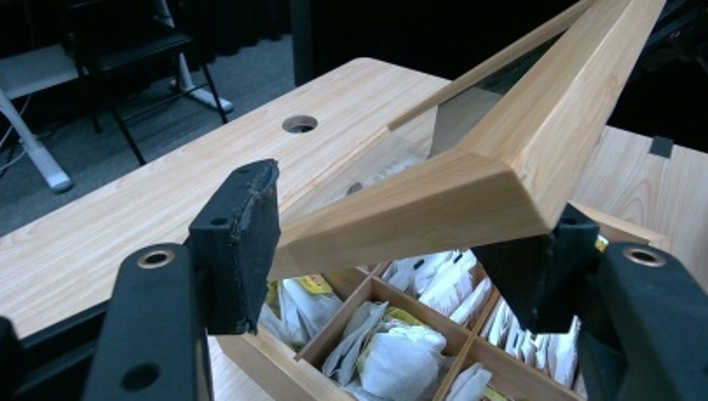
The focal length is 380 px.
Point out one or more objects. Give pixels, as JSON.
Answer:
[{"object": "stiff lid", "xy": [503, 163]}]

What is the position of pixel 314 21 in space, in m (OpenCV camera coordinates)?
(-0.138, -0.626, 1.314)

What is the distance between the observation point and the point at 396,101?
57.1 cm

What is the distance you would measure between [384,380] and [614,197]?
0.338m

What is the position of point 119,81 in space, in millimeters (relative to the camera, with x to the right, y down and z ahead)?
(-1271, -648, 2014)

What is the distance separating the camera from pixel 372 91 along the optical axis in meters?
0.599

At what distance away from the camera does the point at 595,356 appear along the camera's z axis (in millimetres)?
69

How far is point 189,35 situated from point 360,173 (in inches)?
60.82

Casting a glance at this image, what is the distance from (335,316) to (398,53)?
107.8 cm

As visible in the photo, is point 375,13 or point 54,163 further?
point 54,163

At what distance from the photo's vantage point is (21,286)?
0.331 meters

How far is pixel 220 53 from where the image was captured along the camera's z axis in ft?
8.139

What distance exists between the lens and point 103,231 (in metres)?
0.380

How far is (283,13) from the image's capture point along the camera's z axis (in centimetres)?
270.9

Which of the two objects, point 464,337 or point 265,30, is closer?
point 464,337

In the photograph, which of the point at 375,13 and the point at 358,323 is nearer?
the point at 358,323

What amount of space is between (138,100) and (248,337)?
220.5cm

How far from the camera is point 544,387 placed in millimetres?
195
